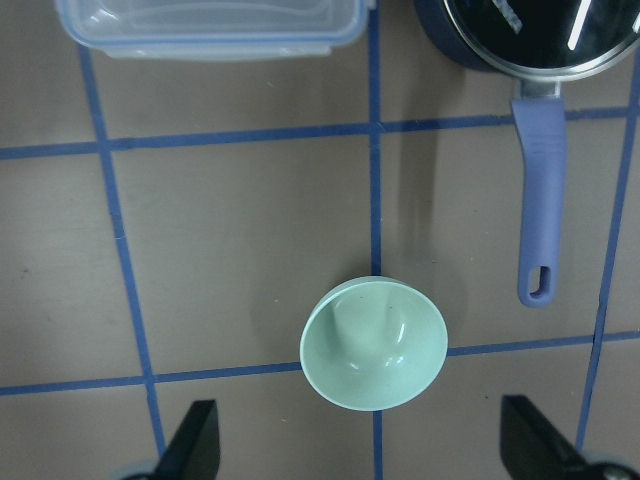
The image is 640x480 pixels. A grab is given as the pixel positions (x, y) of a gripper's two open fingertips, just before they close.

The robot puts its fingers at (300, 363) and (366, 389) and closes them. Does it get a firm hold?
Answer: No

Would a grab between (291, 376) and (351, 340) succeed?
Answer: Yes

